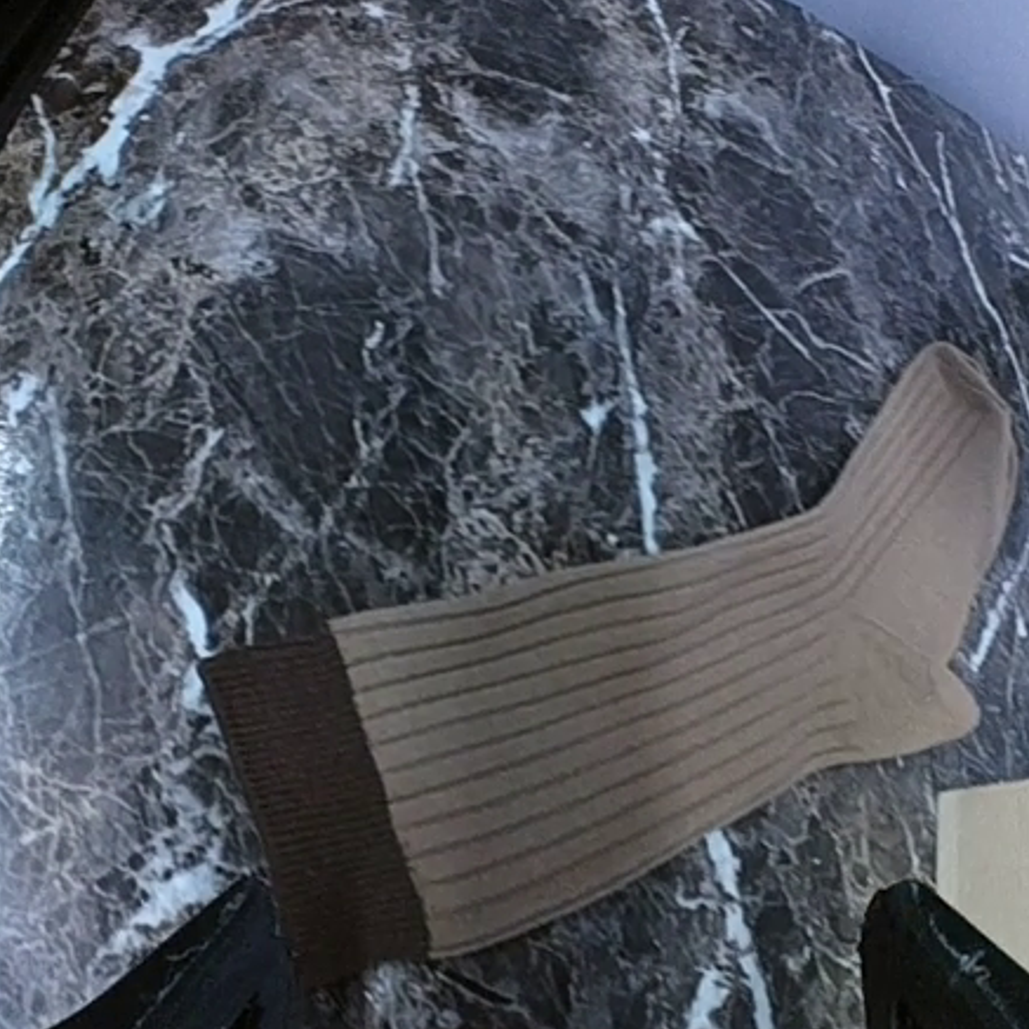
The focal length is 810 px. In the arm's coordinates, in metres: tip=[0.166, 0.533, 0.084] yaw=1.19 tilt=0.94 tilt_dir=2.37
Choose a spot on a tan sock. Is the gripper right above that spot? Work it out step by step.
Tan sock: pixel (467, 768)
Spot straight below the gripper: (422, 898)
Gap right in the image ≈ 0.009 m
Gap up in the image ≈ 0.028 m
Image right, in the arm's axes = (cos(yaw), sin(yaw)) = (cos(1.19), sin(1.19)) = (0.372, 0.928)
Image up, in the arm's axes = (-sin(yaw), cos(yaw)) = (-0.928, 0.372)
Move = gap right × image right + gap up × image up = 0.009 × (0.372, 0.928) + 0.028 × (-0.928, 0.372) = (-0.023, 0.019) m
Goal = tip + move = (0.166, 0.533) + (-0.023, 0.019) = (0.143, 0.552) m
Distance to move = √((-0.023)² + 0.019²) = 0.030 m
Lined up (within 0.02 m)? 0.030 ≥ 0.02, so no
